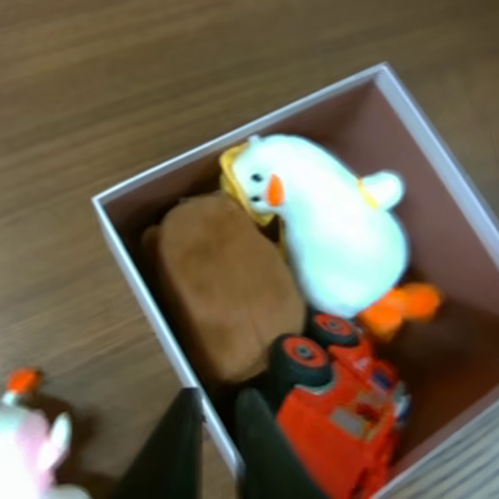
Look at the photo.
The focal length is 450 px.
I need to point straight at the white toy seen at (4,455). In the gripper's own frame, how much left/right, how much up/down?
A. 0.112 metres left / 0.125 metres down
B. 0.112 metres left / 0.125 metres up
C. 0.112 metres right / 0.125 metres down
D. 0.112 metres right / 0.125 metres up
A
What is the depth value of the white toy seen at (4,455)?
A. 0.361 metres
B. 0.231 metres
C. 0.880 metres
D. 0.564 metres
B
